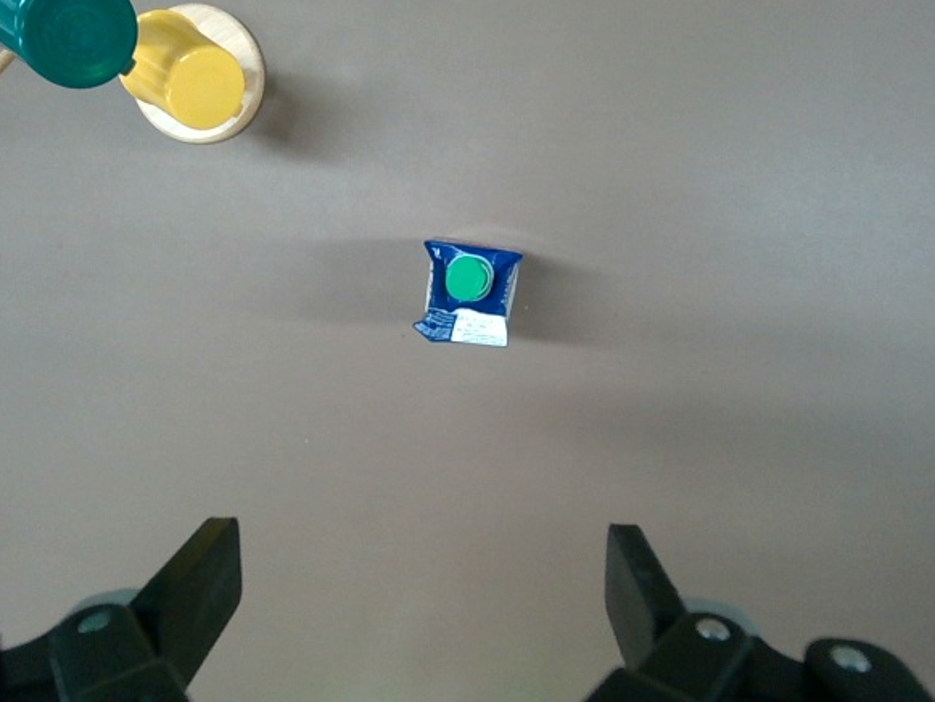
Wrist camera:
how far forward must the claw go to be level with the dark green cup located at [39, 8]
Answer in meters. approx. 0.183 m
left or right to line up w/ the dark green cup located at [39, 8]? left
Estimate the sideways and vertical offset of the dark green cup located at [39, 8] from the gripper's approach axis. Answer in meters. 0.215 m left, then 0.214 m up
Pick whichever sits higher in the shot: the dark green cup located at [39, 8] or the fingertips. the dark green cup located at [39, 8]
